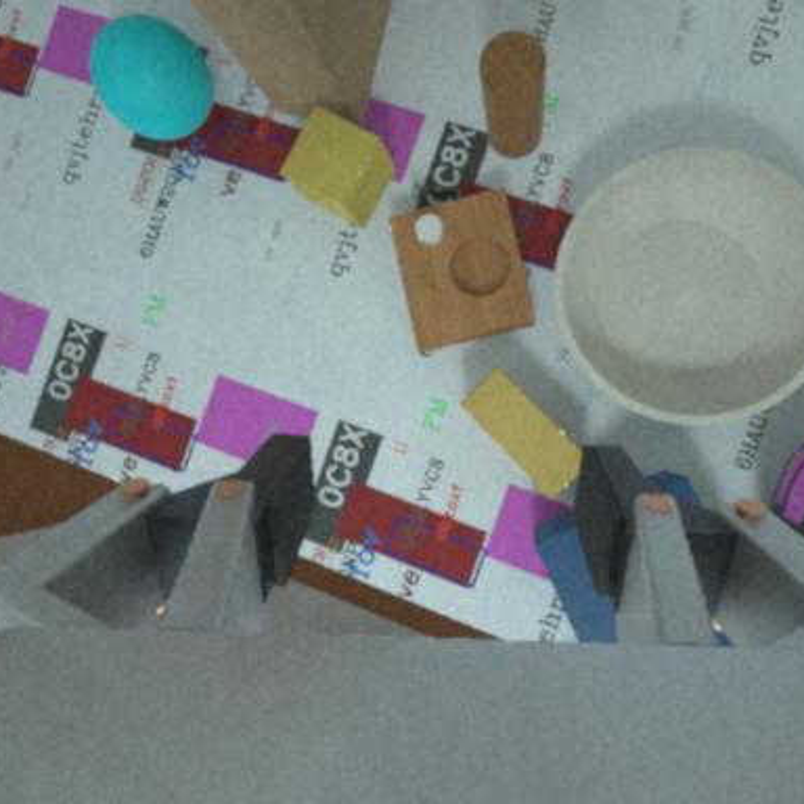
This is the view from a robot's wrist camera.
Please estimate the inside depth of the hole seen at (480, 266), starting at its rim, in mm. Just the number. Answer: 7
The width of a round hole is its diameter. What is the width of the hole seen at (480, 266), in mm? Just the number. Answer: 30
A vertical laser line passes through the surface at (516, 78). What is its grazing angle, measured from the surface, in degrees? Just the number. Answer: 90
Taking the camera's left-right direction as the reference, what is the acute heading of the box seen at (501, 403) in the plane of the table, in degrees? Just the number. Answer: 46
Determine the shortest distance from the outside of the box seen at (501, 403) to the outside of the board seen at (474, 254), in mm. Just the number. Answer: 19
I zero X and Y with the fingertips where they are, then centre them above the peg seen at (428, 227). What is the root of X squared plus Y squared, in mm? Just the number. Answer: 112
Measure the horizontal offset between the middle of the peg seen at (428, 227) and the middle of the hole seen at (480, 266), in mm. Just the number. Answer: 31
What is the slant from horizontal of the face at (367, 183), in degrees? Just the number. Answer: 89
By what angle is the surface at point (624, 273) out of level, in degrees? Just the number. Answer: 0
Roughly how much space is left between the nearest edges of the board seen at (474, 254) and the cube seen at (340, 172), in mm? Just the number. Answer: 14
